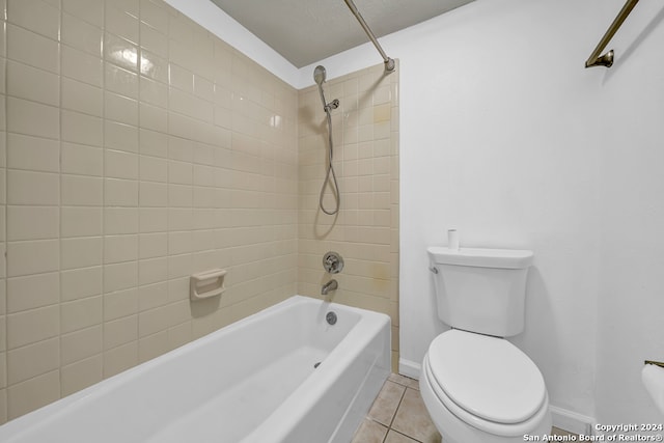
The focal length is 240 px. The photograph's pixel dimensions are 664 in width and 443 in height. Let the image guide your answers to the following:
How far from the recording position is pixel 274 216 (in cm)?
161

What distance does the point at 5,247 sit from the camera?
0.71 m

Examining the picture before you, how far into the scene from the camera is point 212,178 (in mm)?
1242

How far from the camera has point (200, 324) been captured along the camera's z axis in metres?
1.21

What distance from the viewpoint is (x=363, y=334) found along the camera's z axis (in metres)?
1.24

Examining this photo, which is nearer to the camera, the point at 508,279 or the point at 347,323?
the point at 508,279

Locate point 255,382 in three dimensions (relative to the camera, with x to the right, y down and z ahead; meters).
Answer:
(-0.41, 0.86, 1.30)

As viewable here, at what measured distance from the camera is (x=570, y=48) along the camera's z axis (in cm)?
106

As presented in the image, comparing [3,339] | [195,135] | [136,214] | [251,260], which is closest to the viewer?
[3,339]

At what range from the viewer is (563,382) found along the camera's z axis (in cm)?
111

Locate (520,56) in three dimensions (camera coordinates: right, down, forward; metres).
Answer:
(0.90, -0.79, 1.16)

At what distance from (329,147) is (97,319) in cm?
140

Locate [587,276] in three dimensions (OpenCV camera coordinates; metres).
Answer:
(1.11, 0.24, 1.05)

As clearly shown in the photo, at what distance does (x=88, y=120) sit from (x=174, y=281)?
2.27 ft

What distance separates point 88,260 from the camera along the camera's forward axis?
2.83 ft

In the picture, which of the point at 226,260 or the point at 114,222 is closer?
the point at 114,222

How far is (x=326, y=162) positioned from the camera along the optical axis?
1671 mm

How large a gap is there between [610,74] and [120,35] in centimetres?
191

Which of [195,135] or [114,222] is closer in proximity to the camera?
[114,222]

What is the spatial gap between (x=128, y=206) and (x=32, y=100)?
398 mm

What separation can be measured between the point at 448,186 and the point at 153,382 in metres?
1.64

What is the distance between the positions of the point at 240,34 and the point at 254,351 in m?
1.80

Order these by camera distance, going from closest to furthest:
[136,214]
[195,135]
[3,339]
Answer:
[3,339] < [136,214] < [195,135]
